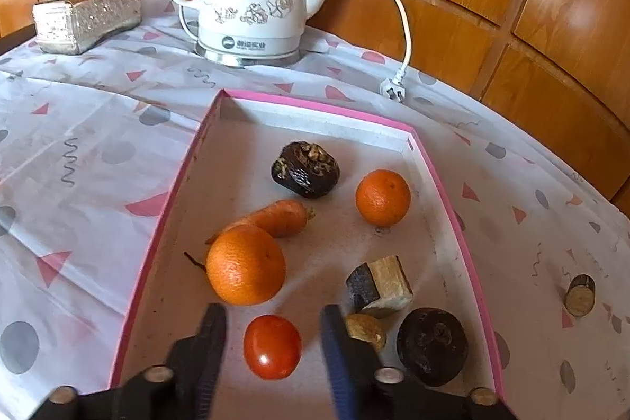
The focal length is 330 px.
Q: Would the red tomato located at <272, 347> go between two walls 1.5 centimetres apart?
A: no
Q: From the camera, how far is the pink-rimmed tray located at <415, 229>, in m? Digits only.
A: 0.232
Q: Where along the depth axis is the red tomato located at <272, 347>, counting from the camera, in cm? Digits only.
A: 13.5
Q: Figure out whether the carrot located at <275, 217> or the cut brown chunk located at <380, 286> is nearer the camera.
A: cut brown chunk
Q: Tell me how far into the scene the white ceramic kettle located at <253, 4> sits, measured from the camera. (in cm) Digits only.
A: 32.6
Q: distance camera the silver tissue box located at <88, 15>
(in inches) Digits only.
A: 14.3
